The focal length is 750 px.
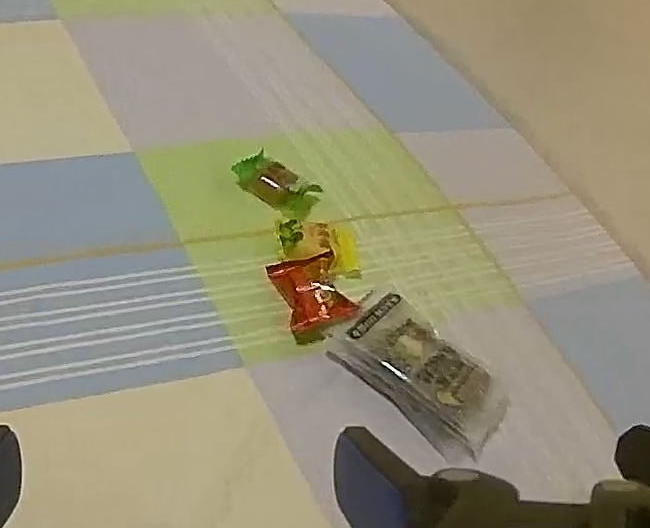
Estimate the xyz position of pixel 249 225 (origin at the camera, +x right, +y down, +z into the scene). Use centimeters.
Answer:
(-3.9, -2.0, 38.8)

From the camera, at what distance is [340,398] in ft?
1.09

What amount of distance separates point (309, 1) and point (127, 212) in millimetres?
307

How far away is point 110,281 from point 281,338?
83mm

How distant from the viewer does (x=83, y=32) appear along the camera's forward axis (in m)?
0.47

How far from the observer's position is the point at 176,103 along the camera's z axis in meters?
0.44

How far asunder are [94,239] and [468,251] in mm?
212

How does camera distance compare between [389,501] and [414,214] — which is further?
[414,214]

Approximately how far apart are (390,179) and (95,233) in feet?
0.61

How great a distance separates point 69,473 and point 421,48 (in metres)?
0.45

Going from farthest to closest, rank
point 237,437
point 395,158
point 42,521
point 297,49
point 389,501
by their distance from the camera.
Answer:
point 297,49, point 395,158, point 237,437, point 42,521, point 389,501

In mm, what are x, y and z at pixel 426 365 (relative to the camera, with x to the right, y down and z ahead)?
(46, 45, 331)

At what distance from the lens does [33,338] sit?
299 mm

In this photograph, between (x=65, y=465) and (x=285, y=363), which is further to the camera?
(x=285, y=363)

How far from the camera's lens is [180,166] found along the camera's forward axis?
403 millimetres

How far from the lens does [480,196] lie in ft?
1.55

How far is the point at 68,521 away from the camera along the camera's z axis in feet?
0.82

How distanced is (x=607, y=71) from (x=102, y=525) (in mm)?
422

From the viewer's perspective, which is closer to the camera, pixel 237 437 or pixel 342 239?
pixel 237 437

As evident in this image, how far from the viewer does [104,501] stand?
262 mm

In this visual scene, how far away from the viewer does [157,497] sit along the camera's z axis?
27.0cm

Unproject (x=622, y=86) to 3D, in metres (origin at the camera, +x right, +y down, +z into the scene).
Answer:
(0.205, -0.117, 0.470)

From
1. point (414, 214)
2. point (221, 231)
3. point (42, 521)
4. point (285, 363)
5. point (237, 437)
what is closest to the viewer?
point (42, 521)
